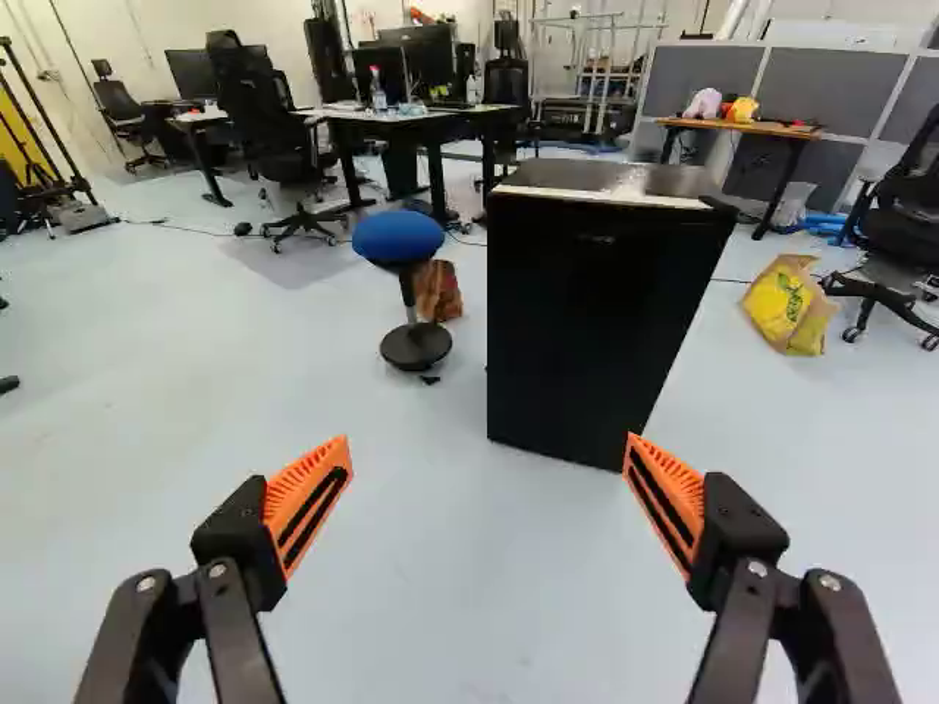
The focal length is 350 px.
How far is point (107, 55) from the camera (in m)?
3.865
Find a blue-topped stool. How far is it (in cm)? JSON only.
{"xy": [399, 239], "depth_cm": 109.9}
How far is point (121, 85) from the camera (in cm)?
411.0
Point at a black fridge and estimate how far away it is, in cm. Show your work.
Position in the image: (586, 317)
Edges: (487, 306), (690, 322)
Size in the image = √((690 − 487)² + (322 − 306)²) = 204 px
Physical size ≈ 44.6 cm
Depth = focal length × physical size ÷ size in the image = 350 × 44.6 ÷ 204 = 76.5 cm
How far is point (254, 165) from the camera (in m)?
2.123
